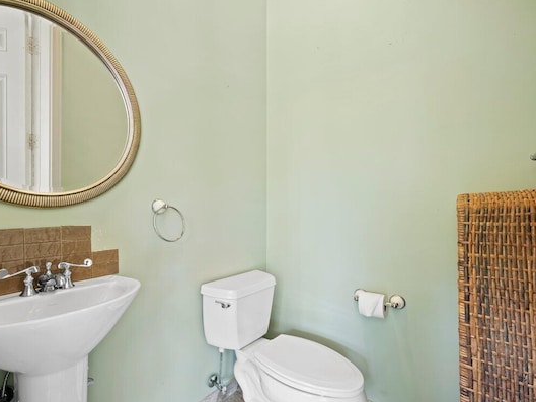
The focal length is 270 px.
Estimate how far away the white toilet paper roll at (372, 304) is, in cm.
139.2
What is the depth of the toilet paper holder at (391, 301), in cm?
137.7
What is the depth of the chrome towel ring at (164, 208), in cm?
129.3
